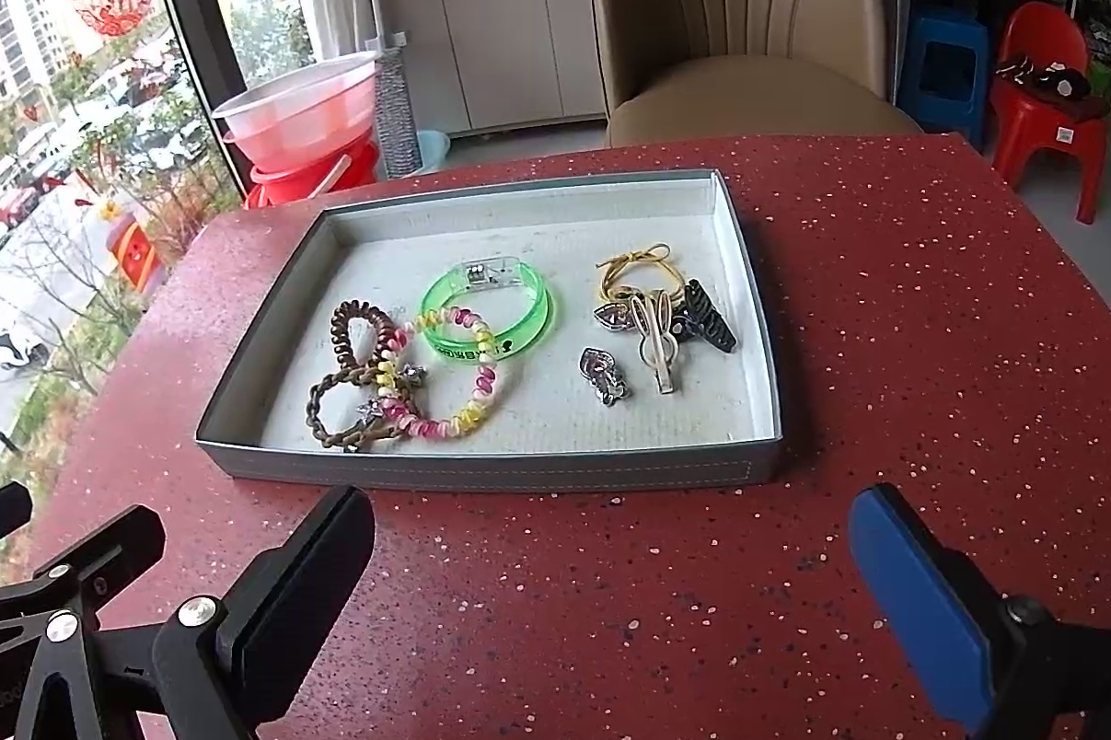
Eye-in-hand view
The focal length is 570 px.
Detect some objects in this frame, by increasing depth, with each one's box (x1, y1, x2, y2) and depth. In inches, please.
pink yellow beaded bracelet: [376, 306, 496, 438], 10.4 in
shallow gray box: [197, 169, 782, 492], 10.7 in
silver hair clip: [579, 348, 630, 407], 11.2 in
black hair clip: [672, 280, 737, 353], 11.2 in
silver hair clip: [628, 290, 677, 395], 11.5 in
yellow hair tie: [596, 243, 686, 304], 12.9 in
green plastic bracelet: [421, 257, 551, 361], 13.1 in
pink plastic basin: [213, 52, 377, 173], 35.2 in
red plastic chair: [989, 2, 1107, 224], 45.0 in
blue plastic stool: [897, 7, 991, 149], 55.6 in

